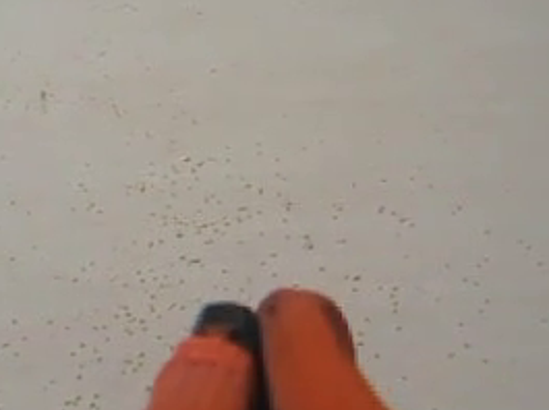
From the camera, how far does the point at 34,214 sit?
0.446 meters

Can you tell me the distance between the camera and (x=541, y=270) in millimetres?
414

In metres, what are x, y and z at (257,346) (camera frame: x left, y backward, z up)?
(0.002, -0.105, -0.014)

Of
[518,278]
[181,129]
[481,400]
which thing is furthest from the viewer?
[181,129]

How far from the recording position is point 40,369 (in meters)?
0.374

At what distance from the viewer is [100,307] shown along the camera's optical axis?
1.309ft

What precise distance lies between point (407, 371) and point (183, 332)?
0.083 m

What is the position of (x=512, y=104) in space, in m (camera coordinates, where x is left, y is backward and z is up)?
(-0.119, -0.513, 0.051)

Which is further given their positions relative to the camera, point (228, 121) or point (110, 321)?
point (228, 121)

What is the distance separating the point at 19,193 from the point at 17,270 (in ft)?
0.171

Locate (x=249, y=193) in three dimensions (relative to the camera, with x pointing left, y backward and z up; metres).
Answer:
(0.011, -0.456, 0.005)

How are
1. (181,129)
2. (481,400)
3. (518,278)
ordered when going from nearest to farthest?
(481,400), (518,278), (181,129)

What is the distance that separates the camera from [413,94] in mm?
523

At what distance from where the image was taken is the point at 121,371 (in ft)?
1.224

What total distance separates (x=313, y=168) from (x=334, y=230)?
46mm

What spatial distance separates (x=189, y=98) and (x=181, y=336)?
0.170 m

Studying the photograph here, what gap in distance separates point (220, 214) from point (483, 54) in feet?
0.646

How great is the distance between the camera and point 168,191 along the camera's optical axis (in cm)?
45.7

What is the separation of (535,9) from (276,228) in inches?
10.09

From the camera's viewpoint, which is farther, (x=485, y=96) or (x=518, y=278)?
(x=485, y=96)

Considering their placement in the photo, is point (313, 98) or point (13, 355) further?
point (313, 98)

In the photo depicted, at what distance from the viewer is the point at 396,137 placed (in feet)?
1.608

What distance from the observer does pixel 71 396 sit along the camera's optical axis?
364mm
